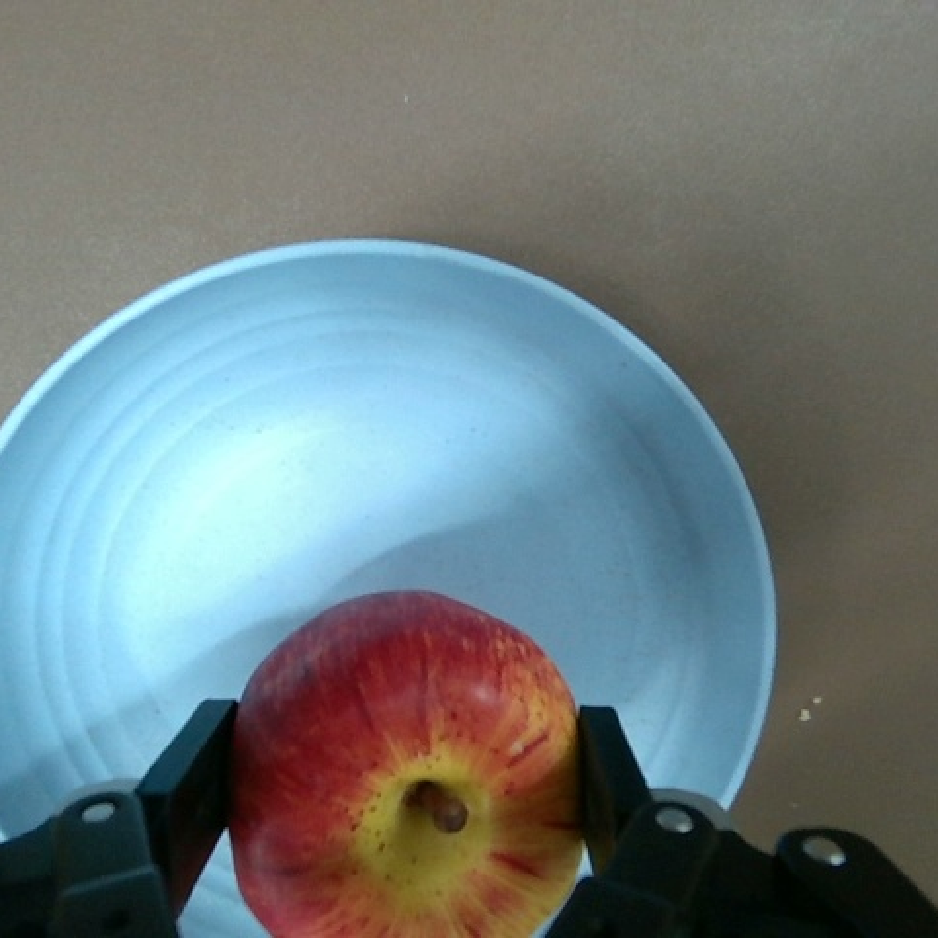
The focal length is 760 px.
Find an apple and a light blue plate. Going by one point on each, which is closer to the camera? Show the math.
Apple: pixel (407, 765), depth ≈ 13.1 cm
Light blue plate: pixel (198, 489), depth ≈ 19.1 cm
Compare the depths: 13.1 < 19.1
Answer: apple
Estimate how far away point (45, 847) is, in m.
0.109
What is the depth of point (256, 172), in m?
0.183
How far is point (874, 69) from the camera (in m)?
0.190
